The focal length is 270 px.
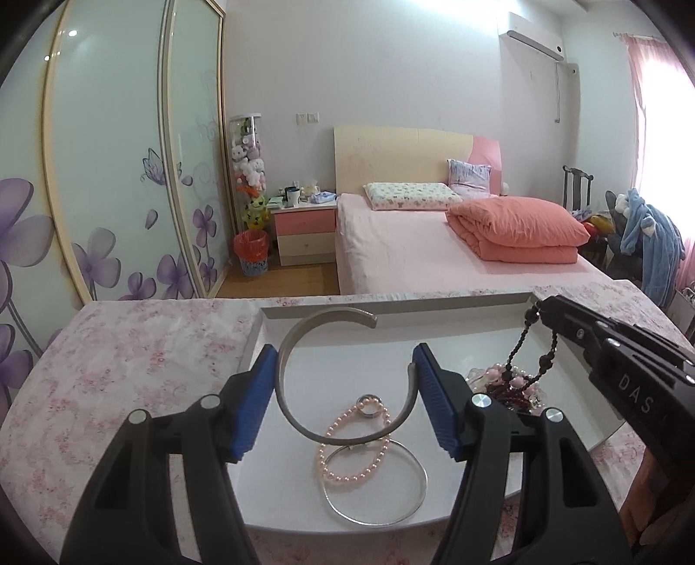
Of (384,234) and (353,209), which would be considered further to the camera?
(353,209)

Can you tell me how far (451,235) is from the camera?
4.485ft

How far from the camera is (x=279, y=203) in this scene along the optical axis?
1851mm

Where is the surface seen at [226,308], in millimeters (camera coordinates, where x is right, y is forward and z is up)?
(-159, 327, -33)

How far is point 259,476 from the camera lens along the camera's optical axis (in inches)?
5.76

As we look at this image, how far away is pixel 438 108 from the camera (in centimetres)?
180.2

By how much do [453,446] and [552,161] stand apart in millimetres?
3260

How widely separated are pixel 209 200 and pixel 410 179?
1.561 metres

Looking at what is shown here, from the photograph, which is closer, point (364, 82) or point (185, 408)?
point (185, 408)

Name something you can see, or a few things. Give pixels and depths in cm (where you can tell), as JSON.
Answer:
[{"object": "white tray", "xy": [391, 326], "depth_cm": 28.0}, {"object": "nightstand", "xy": [304, 235], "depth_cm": 191.2}, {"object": "thin silver bangle", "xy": [417, 491]}, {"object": "silver open cuff bangle", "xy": [322, 314]}, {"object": "pink floral cloth", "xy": [130, 370], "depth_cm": 21.9}, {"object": "bed", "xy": [435, 252], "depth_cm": 118.4}]

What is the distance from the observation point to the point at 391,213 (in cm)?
163.9

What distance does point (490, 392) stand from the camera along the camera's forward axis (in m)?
0.193

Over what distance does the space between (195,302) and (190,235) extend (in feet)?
4.284

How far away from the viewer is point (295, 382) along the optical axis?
226 mm

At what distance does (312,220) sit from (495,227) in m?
1.245

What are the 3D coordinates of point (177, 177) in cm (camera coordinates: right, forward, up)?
(-92.1, 116.0, 57.8)

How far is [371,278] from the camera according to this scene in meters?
1.001

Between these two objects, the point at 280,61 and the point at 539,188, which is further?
the point at 539,188
